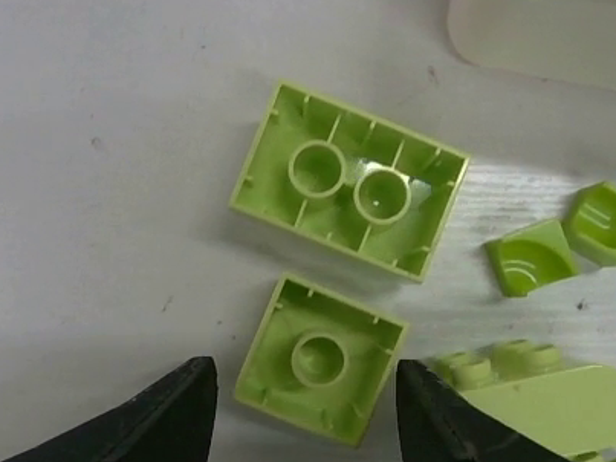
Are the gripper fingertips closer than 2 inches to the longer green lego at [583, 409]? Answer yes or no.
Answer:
No.
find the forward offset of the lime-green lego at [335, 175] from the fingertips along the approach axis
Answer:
2.9 centimetres.
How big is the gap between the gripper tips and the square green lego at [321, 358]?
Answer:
0.4 centimetres.
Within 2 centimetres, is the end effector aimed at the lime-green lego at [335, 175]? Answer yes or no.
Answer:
No.
